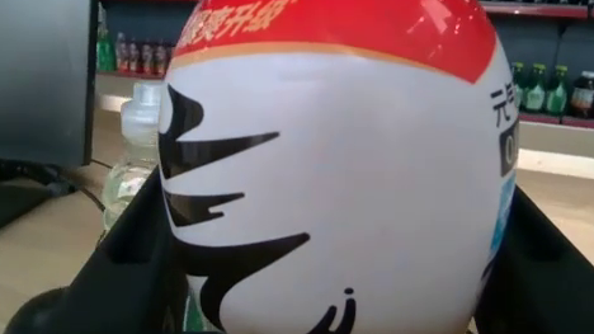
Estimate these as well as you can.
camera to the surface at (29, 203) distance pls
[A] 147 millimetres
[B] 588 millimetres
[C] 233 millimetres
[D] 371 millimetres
B
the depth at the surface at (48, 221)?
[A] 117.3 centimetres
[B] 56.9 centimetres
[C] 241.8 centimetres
B
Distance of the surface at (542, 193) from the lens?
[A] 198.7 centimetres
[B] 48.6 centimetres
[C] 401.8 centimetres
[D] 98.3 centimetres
B
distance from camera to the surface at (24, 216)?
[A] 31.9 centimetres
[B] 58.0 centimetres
B
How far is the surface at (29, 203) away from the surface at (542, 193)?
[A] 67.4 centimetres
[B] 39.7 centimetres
A
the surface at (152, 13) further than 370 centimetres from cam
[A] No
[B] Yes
A
